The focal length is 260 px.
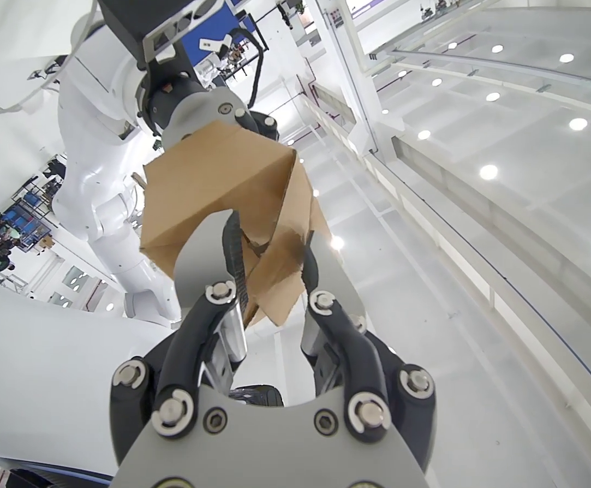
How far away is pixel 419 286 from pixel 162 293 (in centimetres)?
472.8

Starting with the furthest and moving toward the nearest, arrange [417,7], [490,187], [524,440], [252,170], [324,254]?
[417,7] → [490,187] → [524,440] → [252,170] → [324,254]

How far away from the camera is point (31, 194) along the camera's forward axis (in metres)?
5.098

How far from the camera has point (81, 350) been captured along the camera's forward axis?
1.181 ft

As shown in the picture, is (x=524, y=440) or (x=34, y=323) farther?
(x=524, y=440)

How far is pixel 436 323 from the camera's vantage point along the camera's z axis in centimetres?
417.9

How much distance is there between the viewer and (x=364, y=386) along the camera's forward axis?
2.67 inches

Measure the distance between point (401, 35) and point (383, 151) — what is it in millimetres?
2633

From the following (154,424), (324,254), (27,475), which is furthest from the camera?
(27,475)

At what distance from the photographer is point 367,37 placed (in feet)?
19.485

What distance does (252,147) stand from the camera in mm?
155

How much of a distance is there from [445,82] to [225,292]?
7.335 metres

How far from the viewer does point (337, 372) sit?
0.078 metres

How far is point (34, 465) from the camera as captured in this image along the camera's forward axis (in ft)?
0.908

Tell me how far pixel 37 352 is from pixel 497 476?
179.17 inches

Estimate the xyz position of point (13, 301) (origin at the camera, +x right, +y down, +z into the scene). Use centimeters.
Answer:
(-41.3, 8.5, 32.4)

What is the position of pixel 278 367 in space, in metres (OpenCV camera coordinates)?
(-0.321, 2.267, 4.807)

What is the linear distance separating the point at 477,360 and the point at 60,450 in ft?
14.944

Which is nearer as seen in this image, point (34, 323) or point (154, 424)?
point (154, 424)

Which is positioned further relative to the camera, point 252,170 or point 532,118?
point 532,118

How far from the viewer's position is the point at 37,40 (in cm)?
30.5

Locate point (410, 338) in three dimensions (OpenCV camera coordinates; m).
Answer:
(1.809, 1.482, 4.276)

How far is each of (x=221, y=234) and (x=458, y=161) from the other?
5.629m
